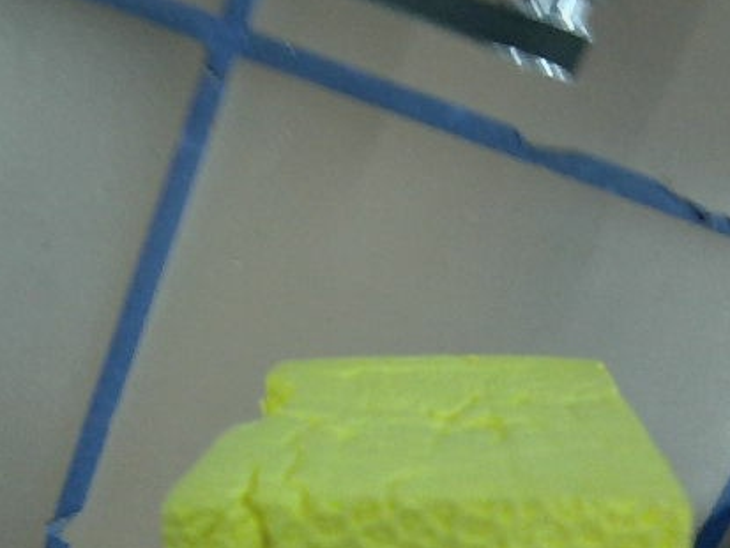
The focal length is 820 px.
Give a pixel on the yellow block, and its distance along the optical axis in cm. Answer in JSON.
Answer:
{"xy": [437, 531], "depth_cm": 9.0}

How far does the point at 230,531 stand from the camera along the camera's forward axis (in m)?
0.09

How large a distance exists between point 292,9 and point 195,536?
0.715ft

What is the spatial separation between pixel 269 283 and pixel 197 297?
2.7cm

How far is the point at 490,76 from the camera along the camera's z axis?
0.919 feet

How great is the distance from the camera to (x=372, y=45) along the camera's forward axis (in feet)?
0.91

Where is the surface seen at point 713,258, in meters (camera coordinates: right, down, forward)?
(0.127, -0.005, 0.297)

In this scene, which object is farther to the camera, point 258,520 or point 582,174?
point 582,174

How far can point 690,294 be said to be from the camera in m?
0.30

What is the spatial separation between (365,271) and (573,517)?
0.21 meters

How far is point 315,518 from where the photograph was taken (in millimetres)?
90

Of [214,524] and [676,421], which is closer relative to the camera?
[214,524]

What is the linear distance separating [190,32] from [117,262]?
0.09 meters

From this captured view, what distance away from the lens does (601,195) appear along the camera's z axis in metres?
0.29

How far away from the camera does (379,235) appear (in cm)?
29.4

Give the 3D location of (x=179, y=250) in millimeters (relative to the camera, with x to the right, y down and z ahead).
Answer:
(-67, -9, 296)

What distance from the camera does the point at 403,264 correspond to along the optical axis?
0.975ft
